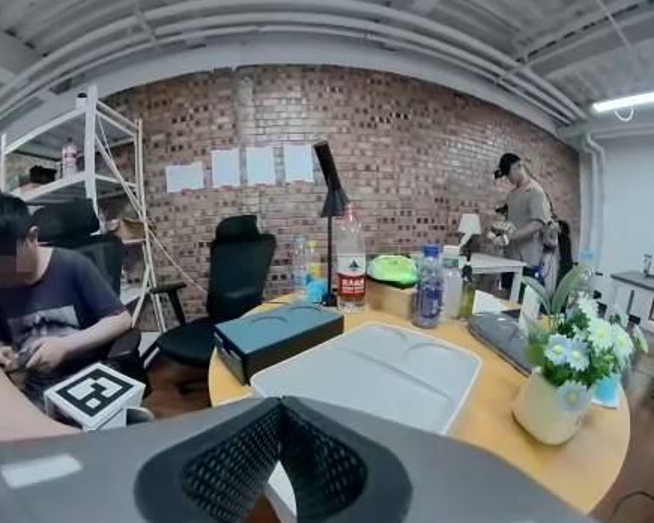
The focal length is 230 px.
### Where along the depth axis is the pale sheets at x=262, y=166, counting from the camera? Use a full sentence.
The pale sheets at x=262, y=166 has a depth from the camera of 5.2 feet.

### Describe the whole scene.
A gripper is in front of a round table with a pale tray, a dark blue-grey box, several bottles, a black lamp and potted white and blue flowers. A person in a dark T-shirt sits on the left, and another in a black cap stands at the back on the right. Behind them is a brick wall with sheets of paper on it, along with office chairs and a white shelving unit.

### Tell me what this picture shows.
A dark gripper points at a round wooden table holding a pale tray, a dark box, bottles and a pot of flowers, in a room with a brick wall and two people.

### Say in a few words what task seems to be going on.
Possibly handling items on a table

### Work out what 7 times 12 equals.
7 times 12 equals 84.

